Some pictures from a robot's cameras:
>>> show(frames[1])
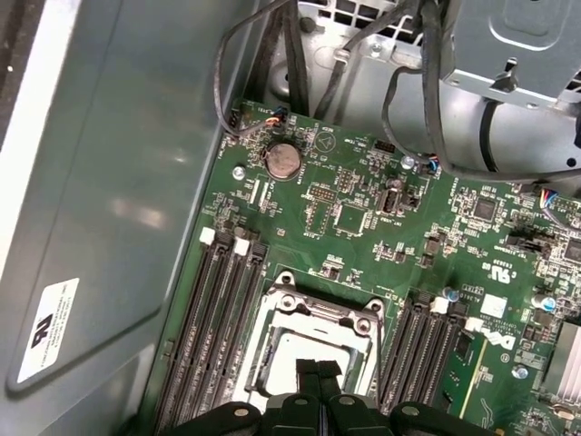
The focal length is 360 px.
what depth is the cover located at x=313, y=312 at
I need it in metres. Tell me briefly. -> I'd say 0.210 meters.
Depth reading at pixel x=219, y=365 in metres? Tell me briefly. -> Somewhere near 0.218 meters.
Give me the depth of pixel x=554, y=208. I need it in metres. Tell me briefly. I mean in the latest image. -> It's about 0.210 meters away.
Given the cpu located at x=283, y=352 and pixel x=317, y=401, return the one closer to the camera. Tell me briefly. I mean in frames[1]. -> Pixel x=317, y=401, it seems.
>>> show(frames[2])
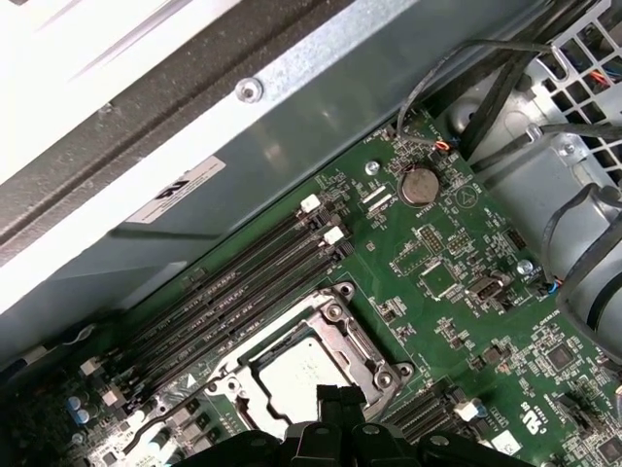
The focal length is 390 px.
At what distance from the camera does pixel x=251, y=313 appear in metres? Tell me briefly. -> It's 0.216 meters away.
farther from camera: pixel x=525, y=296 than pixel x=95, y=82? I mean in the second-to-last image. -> Yes.
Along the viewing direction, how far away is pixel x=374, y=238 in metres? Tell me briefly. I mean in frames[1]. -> Somewhere near 0.214 meters.
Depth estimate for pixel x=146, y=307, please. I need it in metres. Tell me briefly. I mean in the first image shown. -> That's 0.188 meters.
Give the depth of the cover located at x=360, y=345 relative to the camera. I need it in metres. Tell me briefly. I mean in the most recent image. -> 0.209 meters or so.
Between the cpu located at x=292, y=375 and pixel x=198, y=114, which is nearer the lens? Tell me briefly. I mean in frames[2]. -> Pixel x=198, y=114, it seems.
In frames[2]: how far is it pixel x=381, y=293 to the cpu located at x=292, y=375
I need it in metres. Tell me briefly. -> I'd say 0.067 meters.
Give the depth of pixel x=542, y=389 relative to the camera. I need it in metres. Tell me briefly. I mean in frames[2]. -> About 0.212 meters from the camera.
